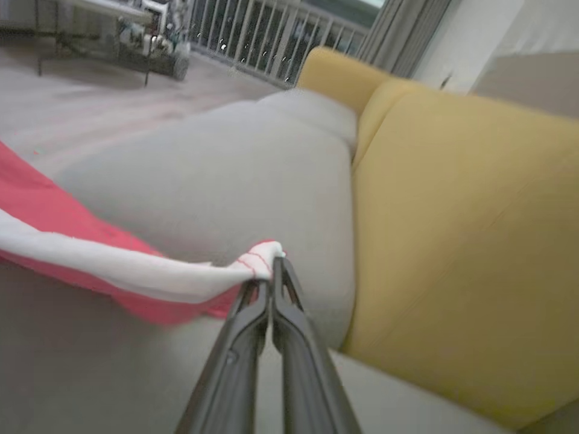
### Quick one: depth of point (25, 15)?
[1] 387.2 cm
[2] 91.0 cm
[3] 187.7 cm
[4] 44.1 cm
3

### What's the camera depth reading for point (180, 14)?
[1] 255.7 cm
[2] 446.0 cm
1

### For the log: distance between point (344, 79) and point (491, 333)?
[1] 393.6 cm
[2] 95.8 cm
[3] 245.7 cm
[4] 153.4 cm
3

